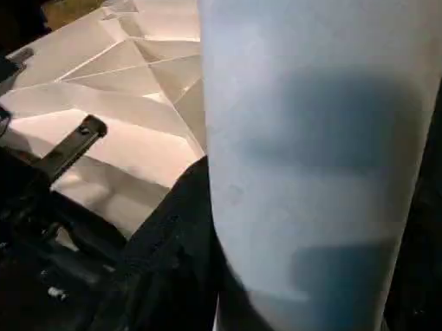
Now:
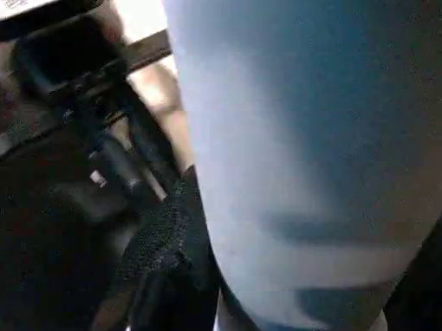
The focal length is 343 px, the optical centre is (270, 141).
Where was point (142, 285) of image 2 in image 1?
on the gripper
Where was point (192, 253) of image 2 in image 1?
on the gripper
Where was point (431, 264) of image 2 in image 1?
on the gripper
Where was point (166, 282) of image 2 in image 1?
on the gripper
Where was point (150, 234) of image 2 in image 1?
on the gripper
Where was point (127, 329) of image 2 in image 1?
on the gripper
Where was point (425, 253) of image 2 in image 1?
on the gripper
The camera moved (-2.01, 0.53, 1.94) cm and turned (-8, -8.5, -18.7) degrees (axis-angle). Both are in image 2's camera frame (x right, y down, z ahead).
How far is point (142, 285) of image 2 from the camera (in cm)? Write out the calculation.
Match in image 1: it moves with the camera, so can't triangulate
Depth: about 6.0 cm
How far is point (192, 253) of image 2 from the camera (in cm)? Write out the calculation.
Match in image 1: it moves with the camera, so can't triangulate
Depth: about 7.0 cm
